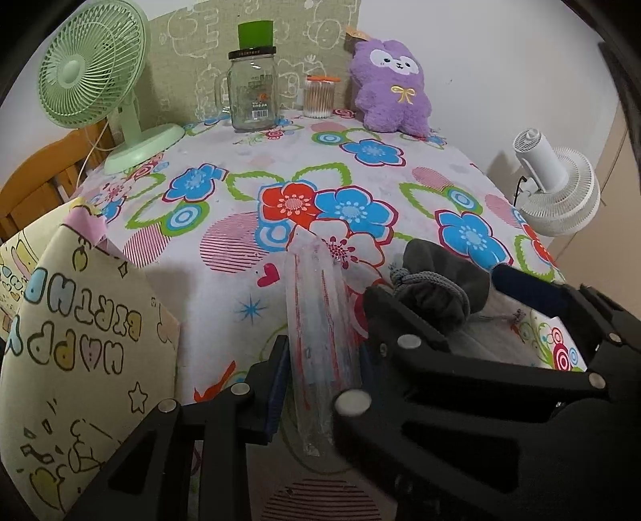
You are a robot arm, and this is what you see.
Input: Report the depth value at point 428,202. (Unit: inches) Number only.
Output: 8.5
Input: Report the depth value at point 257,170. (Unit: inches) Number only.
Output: 9.4
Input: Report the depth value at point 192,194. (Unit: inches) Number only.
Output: 8.4
